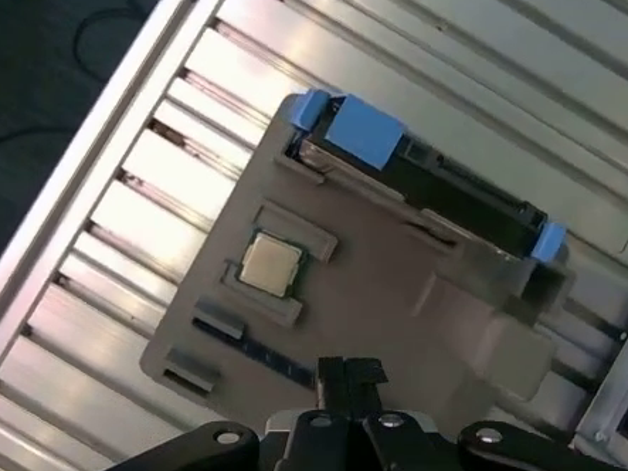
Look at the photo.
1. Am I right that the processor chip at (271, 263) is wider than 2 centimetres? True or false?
True
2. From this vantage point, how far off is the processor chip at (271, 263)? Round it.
Seen from the camera, the processor chip at (271, 263) lies at a depth of 14 inches.
